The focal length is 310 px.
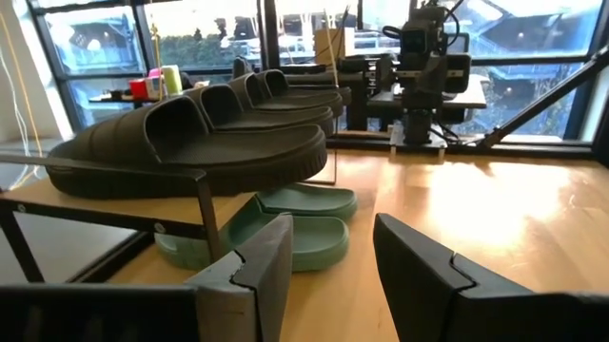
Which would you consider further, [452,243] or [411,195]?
[411,195]

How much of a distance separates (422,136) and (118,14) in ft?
12.663

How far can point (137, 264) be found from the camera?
37.0 cm

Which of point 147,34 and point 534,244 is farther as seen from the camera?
point 147,34

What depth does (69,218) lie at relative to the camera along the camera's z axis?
23.6cm

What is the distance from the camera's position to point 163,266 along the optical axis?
36.7cm

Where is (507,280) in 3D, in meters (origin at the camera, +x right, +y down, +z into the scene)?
(0.040, 0.021, 0.060)

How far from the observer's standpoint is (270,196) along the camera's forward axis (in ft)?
1.545

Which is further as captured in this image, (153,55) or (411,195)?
(153,55)

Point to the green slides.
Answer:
[304, 238]

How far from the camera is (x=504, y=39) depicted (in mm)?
2343

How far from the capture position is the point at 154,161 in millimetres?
221

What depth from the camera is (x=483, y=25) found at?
234.9cm

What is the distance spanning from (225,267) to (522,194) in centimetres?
58.4

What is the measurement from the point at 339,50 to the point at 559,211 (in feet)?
2.948

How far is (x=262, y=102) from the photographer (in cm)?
46.4

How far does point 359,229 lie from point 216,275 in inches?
14.93

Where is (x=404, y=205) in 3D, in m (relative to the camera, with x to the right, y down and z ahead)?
(0.154, 0.051, 0.486)
